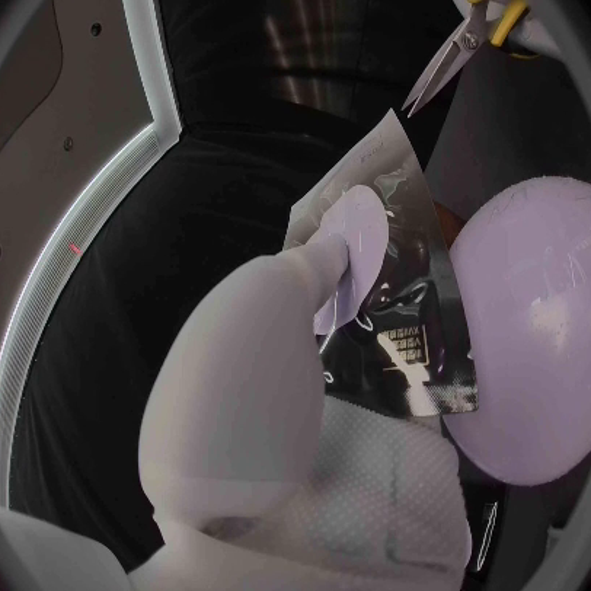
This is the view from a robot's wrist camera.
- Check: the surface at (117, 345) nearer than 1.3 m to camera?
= yep
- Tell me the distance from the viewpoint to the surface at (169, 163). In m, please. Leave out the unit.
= 1.110
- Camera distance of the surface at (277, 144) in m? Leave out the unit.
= 1.063
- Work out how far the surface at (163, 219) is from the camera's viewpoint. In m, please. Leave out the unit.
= 0.889
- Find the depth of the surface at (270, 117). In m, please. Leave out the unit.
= 1.026
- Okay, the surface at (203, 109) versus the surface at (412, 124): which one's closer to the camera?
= surface at (412, 124)
